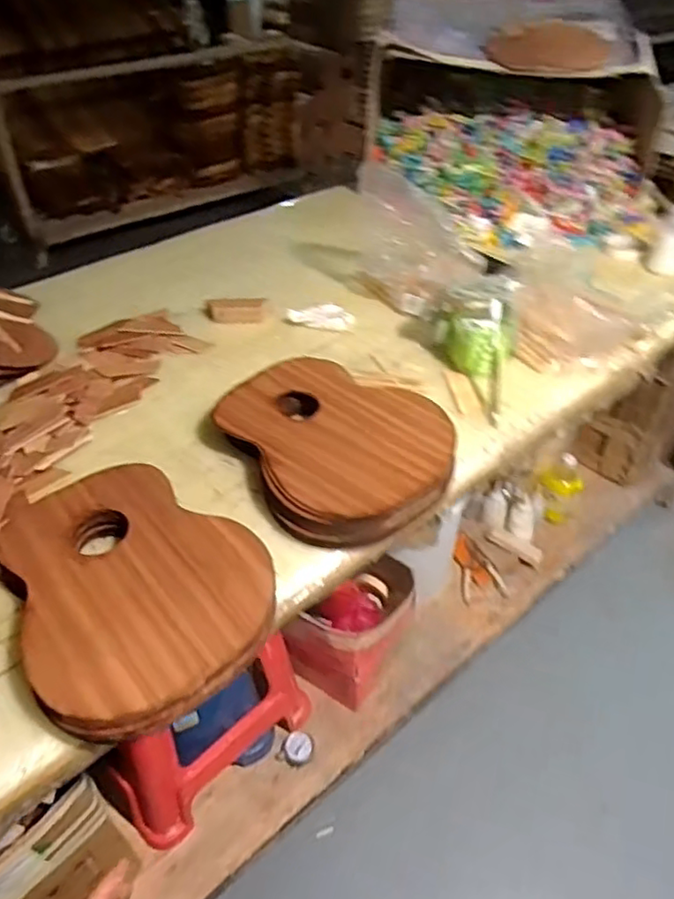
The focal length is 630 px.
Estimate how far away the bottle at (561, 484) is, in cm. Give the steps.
Edges: (576, 459), (544, 518)
True span ≈ 17.0 cm
Span in the image = √((576 − 544)² + (518 − 459)²) = 67 px
Depth = focal length × true span / span in the image = 630 × 17.0 / 67 = 159.9 cm
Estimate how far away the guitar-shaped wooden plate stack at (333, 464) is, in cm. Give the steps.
Edges: (212, 423), (453, 423)
True span ≈ 31.2 cm
Span in the image = 453 − 212 = 241 px
Depth = focal length × true span / span in the image = 630 × 31.2 / 241 = 81.6 cm
